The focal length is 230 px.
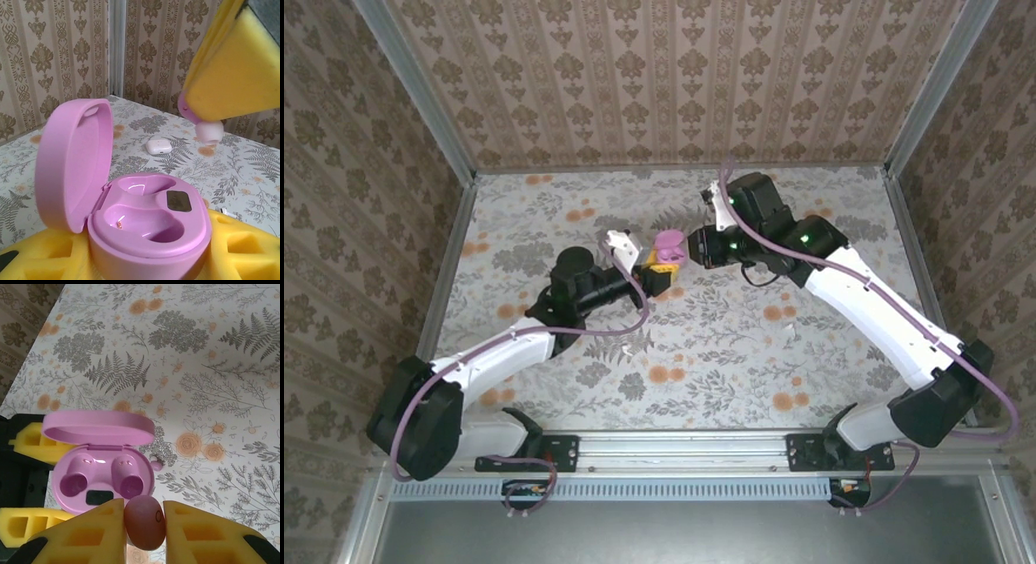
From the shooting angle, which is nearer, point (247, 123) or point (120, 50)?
point (247, 123)

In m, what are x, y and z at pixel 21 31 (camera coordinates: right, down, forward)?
(-0.267, -0.245, 0.513)

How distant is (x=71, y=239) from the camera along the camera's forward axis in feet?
0.22

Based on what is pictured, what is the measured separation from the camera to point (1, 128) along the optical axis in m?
0.55

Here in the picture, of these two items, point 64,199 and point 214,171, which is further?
point 214,171

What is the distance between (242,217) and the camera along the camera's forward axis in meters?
0.40

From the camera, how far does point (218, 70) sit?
0.252ft

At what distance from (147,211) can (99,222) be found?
18 mm

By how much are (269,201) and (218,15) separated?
42.7cm

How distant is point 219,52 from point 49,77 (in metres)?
0.62

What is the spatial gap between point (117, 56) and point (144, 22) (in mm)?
148

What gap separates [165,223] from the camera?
2.90 inches

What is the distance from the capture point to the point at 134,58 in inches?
30.81

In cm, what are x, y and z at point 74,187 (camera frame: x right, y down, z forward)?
(-2.1, 1.5, 7.4)

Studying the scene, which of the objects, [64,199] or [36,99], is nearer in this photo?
[64,199]

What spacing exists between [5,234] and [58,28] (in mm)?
498

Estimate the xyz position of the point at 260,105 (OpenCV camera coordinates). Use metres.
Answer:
(0.042, -0.012, 0.078)

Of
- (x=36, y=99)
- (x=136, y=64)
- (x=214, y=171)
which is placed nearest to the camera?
(x=214, y=171)

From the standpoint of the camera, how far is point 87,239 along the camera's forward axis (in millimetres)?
66

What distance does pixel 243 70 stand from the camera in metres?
0.07

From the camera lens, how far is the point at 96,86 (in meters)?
0.80

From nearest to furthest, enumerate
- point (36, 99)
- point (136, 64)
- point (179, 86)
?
1. point (36, 99)
2. point (179, 86)
3. point (136, 64)

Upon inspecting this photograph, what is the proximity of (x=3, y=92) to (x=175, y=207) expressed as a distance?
0.57 m
